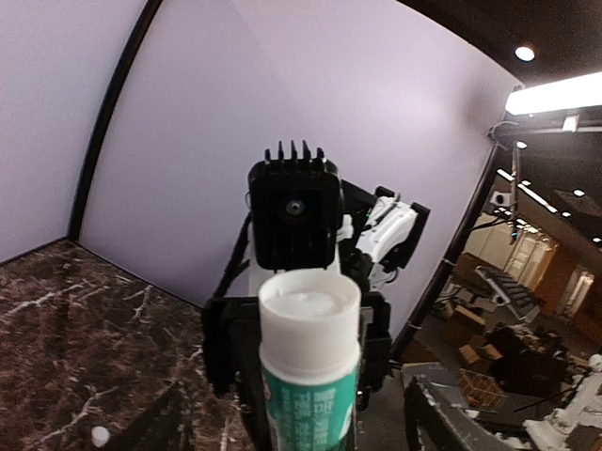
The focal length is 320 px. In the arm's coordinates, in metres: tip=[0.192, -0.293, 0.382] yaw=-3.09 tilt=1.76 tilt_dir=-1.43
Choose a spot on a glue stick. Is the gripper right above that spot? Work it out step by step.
Glue stick: at (308, 305)
Going straight down, the gripper lands at: (275, 437)
Gap right in the image ≈ -0.017 m (measured parallel to the ground, though from here the point appears right of the landing spot)
Gap up in the image ≈ -0.021 m (measured parallel to the ground, though from here the point appears above the landing spot)
Image right, in the arm's axes = (cos(yaw), sin(yaw)) = (cos(-3.09), sin(-3.09)) = (-0.999, -0.052)
Image up, in the arm's axes = (-sin(yaw), cos(yaw)) = (0.052, -0.999)
Move = gap right × image right + gap up × image up = -0.017 × (-0.999, -0.052) + (-0.021) × (0.052, -0.999) = (0.016, 0.022) m
Goal = tip + move = (0.192, -0.293) + (0.016, 0.022) = (0.208, -0.271) m
Distance to move = √(0.016² + 0.022²) = 0.027 m
Lined up (within 0.02 m)? 0.027 ≥ 0.02, so no
